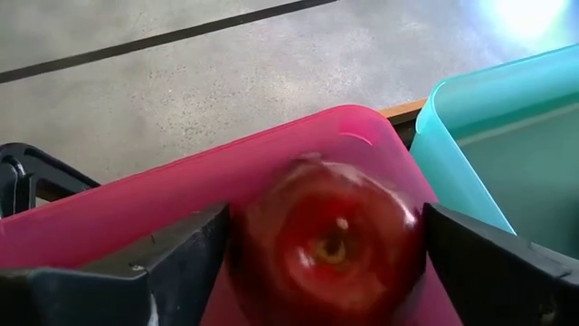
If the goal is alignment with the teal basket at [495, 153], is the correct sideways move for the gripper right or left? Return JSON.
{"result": "right"}
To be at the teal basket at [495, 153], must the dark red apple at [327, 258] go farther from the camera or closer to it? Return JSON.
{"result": "farther"}
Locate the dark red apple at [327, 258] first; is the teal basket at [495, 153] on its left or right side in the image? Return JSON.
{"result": "right"}
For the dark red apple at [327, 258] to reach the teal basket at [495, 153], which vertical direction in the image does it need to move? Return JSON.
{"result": "up"}
